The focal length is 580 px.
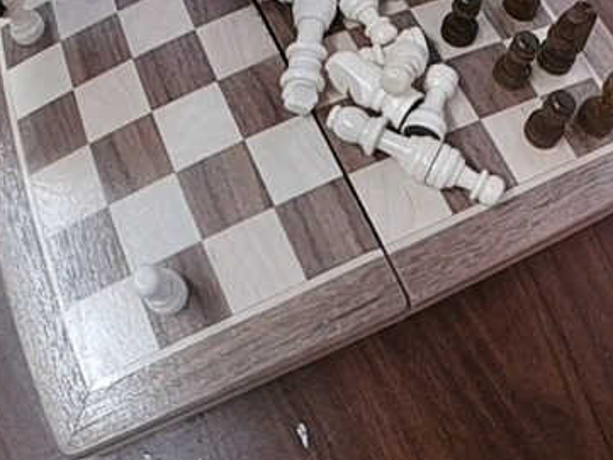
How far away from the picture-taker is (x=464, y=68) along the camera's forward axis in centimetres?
22.6

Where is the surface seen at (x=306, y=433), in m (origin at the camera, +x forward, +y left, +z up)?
(0.212, 0.001, -0.078)

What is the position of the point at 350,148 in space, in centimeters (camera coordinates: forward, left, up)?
(21.7, -1.7, 3.1)

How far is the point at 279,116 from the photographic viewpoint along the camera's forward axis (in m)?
0.224

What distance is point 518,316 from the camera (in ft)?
0.721

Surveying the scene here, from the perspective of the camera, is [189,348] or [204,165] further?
[204,165]

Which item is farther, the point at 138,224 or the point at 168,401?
the point at 138,224

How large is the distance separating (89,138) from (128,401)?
108 mm

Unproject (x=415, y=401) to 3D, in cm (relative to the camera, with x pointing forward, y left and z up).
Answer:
(21.3, -4.2, -6.6)

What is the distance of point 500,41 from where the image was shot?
0.754ft

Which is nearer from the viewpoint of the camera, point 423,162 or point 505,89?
point 423,162

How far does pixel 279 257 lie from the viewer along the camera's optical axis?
0.207 m

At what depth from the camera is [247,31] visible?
23.7cm

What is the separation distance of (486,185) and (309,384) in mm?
101

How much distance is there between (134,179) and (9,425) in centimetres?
12.1

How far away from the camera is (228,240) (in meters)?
0.211

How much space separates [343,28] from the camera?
0.234 meters

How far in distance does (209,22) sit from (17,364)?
170mm

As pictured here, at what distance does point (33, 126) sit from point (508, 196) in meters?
0.201

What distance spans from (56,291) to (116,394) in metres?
0.047

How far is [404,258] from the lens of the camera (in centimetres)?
20.4
